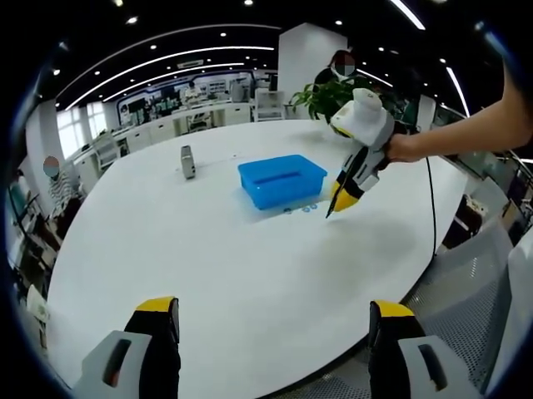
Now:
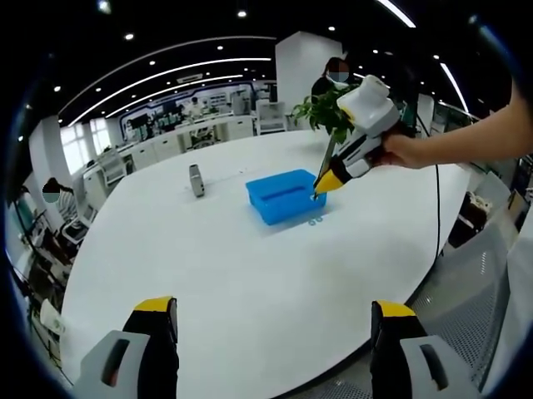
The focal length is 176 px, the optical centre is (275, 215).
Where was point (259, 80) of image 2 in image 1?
[260, 69]
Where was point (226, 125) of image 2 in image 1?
[223, 112]
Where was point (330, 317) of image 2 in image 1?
[322, 312]
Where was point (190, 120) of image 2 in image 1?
[187, 105]
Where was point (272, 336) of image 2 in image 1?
[259, 329]
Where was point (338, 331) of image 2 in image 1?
[330, 326]
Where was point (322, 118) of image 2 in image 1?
[322, 107]
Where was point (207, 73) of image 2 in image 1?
[208, 60]
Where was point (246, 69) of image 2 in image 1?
[247, 57]
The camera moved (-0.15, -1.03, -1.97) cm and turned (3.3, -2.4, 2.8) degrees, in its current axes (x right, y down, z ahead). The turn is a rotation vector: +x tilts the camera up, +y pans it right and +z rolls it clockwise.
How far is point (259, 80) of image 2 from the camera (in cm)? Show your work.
Same point in image 1: (260, 69)
Lens distortion: too large to triangulate
Depth ≈ 450.2 cm
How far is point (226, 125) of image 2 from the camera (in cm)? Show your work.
Same point in image 1: (223, 112)
Lens distortion: too large to triangulate
Depth ≈ 235.6 cm
